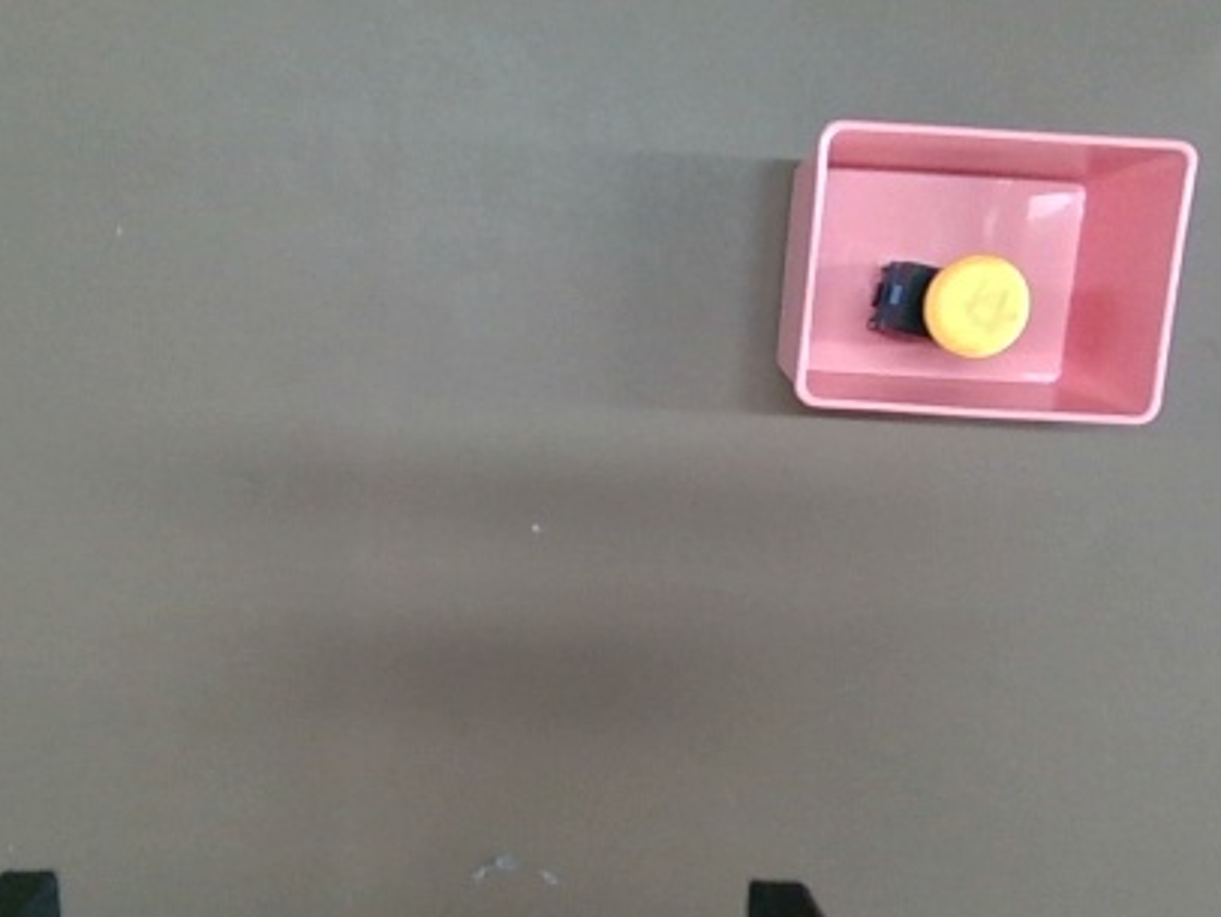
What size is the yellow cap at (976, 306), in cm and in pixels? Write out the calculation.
Real size: about 4.0 cm
Edges: (924, 306), (1030, 306)
Size in pixels = 1030 - 924 = 106 px
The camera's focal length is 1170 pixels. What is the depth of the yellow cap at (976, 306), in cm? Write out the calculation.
Depth = focal length * real size / size in pixels = 1170 * 4.0 / 106 = 44.2 cm
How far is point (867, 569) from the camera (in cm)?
54.1
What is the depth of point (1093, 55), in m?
0.50
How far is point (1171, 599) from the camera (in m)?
0.54
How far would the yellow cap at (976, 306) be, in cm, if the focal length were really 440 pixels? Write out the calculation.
Depth = focal length * real size / size in pixels = 440 * 4.0 / 106 = 16.6 cm
